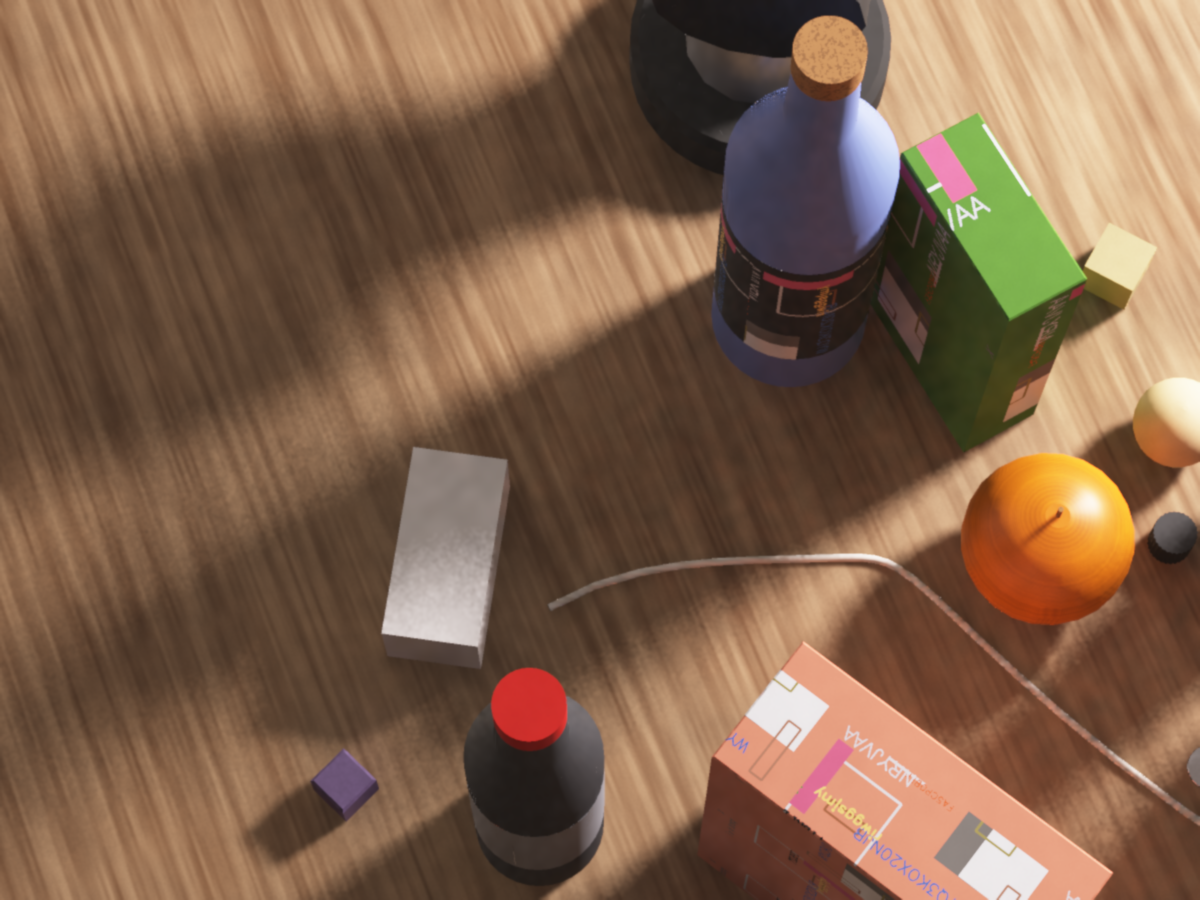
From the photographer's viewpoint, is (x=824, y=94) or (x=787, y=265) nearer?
(x=824, y=94)

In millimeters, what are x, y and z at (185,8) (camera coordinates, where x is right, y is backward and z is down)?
(-210, -1628, -224)

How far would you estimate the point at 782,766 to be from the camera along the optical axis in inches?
50.99

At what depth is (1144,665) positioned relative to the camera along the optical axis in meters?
1.521

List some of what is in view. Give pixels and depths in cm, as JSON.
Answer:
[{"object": "box", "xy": [974, 282], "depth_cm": 139.9}, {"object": "block", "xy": [1117, 265], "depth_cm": 155.6}]

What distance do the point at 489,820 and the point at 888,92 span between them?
0.454 metres

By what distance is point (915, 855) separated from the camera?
128.4 centimetres

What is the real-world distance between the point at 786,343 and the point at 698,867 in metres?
0.248

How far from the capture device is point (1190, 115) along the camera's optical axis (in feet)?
5.281

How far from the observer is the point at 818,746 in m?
1.298

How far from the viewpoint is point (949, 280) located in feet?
4.701

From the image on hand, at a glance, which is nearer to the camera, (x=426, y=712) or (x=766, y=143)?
(x=766, y=143)

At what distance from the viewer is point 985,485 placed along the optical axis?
1.493 m

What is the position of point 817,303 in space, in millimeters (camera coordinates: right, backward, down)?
(99, -1457, -66)

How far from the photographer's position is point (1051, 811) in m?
1.499

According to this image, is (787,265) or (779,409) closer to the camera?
(787,265)

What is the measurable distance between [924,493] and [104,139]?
1.458 feet

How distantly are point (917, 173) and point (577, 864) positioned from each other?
13.80 inches
